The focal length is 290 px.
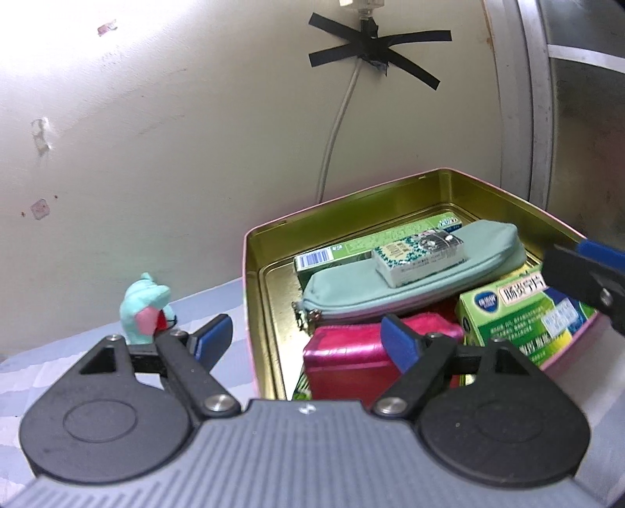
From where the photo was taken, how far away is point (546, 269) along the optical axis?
94 millimetres

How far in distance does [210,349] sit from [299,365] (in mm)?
159

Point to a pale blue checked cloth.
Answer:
(51, 375)

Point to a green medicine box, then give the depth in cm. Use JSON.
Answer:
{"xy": [527, 317], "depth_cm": 17.1}

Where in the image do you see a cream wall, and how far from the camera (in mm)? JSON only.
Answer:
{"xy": [176, 137], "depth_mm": 305}

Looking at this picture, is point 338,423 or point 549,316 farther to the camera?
point 549,316

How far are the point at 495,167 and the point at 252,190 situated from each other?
1.448 ft

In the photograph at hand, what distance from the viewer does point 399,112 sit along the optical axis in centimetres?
35.8

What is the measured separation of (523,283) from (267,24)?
0.38 m

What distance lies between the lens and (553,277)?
89 mm

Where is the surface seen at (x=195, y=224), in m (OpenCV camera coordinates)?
(-0.141, -0.035, 0.364)

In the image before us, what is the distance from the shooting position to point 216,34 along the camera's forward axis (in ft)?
0.84

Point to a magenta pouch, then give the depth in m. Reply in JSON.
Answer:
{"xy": [352, 356], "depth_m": 0.161}

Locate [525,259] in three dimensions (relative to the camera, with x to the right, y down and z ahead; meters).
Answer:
(0.205, 0.008, 0.212)

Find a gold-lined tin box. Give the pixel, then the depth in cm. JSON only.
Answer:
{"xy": [270, 250], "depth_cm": 38.6}

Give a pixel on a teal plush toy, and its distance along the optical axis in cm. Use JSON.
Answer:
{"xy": [145, 309], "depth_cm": 29.4}

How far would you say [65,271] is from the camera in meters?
0.33

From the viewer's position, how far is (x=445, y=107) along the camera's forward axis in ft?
1.21

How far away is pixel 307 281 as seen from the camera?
12.35 inches

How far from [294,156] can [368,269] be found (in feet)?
0.57

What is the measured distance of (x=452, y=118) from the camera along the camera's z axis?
37.9 centimetres

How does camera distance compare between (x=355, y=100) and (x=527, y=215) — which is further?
(x=355, y=100)

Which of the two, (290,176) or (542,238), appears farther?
(290,176)
